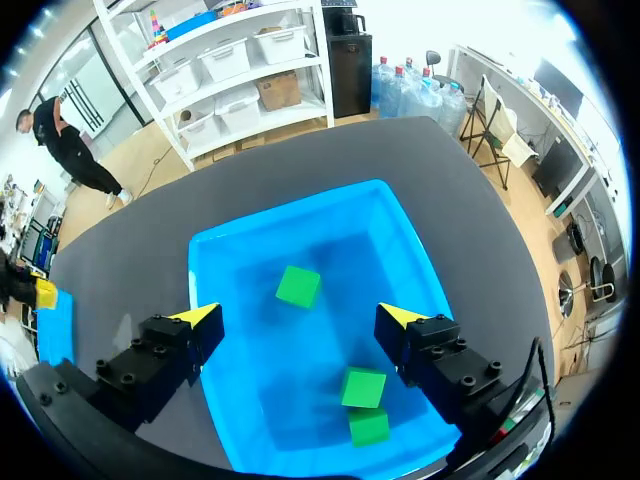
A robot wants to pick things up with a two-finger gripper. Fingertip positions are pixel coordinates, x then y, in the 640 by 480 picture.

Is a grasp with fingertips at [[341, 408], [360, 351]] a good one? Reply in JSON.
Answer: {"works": true}

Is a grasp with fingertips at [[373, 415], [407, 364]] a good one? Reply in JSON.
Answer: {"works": false, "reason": "slips"}

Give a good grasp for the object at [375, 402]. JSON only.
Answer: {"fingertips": [[331, 377], [389, 385]]}

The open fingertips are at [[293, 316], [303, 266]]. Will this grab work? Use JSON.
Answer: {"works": true}

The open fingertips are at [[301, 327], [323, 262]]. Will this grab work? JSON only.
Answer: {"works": true}

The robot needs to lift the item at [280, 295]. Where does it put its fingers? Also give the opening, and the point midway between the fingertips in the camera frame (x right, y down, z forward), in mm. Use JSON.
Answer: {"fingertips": [[276, 283], [330, 300]], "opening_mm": 52, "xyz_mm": [-4, 52, 187]}

